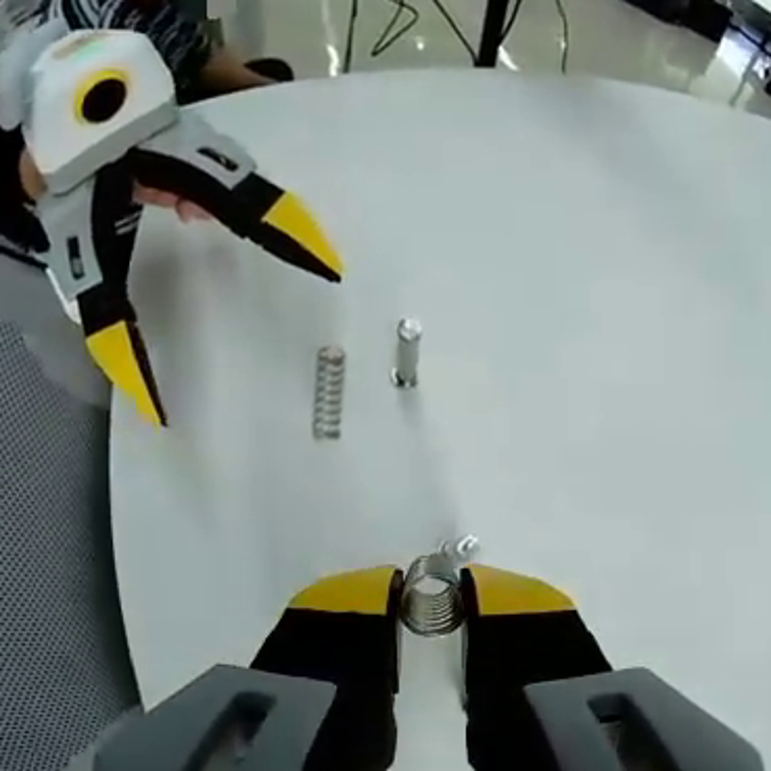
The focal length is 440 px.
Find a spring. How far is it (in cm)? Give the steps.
Location: (326, 410)
Edges: (326, 438), (332, 348)
Apparent span = sqrt((332 - 326)^2 + (438 - 348)^2) = 90 px
True span: about 5.3 cm
Depth = focal length * true span / apparent span = 440 * 5.3 / 90 = 25.9 cm
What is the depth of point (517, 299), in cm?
29.0
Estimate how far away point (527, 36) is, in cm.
193.9
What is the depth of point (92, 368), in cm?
24.4
